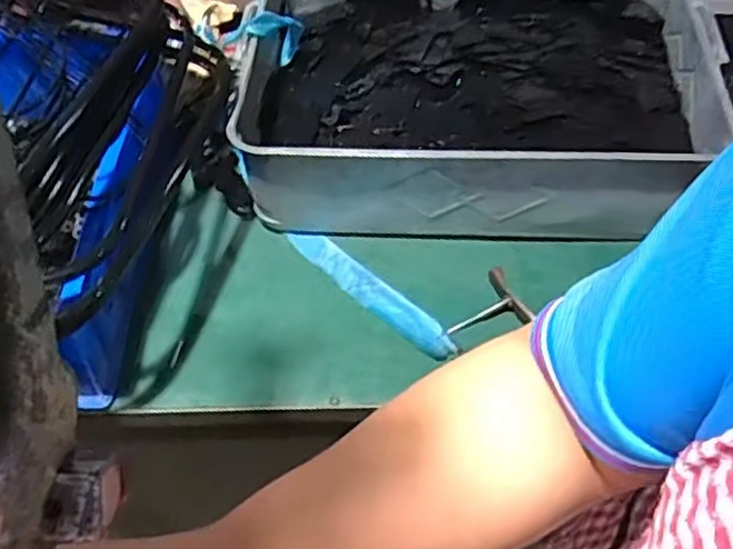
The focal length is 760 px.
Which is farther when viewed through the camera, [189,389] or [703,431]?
[189,389]

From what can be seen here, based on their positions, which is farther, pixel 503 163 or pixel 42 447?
pixel 503 163

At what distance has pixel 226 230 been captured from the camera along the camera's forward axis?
2.726ft

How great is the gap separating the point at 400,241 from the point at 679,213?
51.2 cm

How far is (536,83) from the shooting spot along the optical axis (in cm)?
88.0

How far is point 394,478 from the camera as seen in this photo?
33.7 centimetres

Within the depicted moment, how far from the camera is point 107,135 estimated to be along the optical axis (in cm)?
78.9

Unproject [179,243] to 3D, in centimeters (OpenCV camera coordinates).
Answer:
(-20.1, -3.3, 81.2)

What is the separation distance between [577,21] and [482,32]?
116 millimetres

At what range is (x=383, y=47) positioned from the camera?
926mm

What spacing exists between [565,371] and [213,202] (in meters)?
0.578

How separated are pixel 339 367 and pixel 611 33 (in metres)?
0.523

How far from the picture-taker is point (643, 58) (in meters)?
0.867

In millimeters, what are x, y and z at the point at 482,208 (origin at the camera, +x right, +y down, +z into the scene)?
(117, -67, 767)

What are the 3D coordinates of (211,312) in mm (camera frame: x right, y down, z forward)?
(-157, 39, 764)

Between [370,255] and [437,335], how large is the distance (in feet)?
0.403

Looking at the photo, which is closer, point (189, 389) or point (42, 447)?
point (42, 447)

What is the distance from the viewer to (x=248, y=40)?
80.4 cm

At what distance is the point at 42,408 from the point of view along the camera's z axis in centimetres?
19.4

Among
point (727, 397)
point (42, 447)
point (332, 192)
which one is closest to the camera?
point (42, 447)

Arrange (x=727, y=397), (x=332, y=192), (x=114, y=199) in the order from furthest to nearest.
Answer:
(x=332, y=192) → (x=114, y=199) → (x=727, y=397)

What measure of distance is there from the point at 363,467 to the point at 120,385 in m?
0.423

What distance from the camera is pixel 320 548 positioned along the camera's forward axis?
0.319 meters
